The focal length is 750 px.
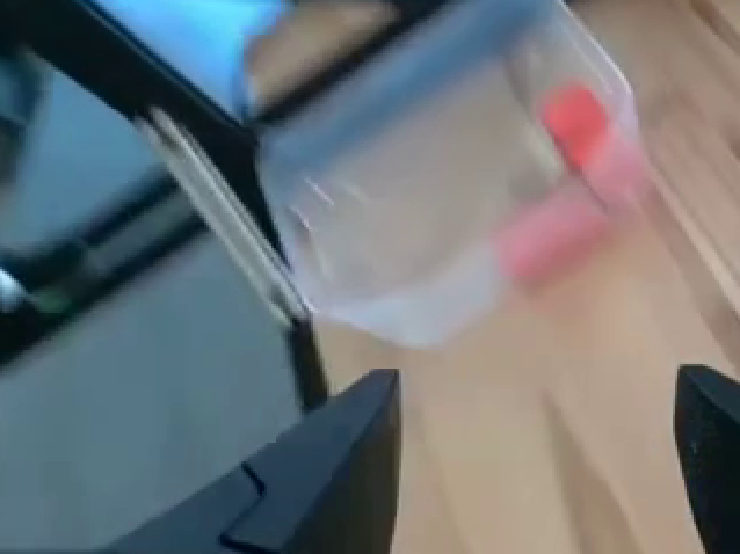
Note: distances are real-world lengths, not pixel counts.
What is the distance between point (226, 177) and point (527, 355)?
0.818ft

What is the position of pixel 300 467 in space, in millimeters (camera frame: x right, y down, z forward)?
(-7, 19, 76)

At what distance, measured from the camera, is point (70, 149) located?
2.366m

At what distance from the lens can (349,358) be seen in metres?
0.470

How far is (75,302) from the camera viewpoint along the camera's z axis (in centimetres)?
63.4

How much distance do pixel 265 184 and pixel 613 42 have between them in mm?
254

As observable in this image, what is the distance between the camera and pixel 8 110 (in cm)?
270.8

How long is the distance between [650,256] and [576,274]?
0.042 meters

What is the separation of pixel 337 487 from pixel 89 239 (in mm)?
609

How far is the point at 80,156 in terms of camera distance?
232.0 cm

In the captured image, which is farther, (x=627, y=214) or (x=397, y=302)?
(x=397, y=302)

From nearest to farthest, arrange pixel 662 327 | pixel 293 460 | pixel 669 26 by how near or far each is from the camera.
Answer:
1. pixel 293 460
2. pixel 662 327
3. pixel 669 26

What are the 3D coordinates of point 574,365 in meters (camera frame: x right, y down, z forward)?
(0.109, 0.047, 0.388)

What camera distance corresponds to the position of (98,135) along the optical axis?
7.584ft

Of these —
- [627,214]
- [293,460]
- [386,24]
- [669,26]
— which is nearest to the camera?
[293,460]

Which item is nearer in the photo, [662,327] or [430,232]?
[662,327]

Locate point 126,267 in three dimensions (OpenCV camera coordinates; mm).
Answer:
(-184, -7, 610)

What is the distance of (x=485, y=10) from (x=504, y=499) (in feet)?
0.994

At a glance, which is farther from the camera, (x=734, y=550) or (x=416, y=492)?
(x=416, y=492)

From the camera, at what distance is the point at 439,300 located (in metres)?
0.451

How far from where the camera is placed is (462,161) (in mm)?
485

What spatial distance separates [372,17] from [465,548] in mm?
382

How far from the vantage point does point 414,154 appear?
1.674 feet
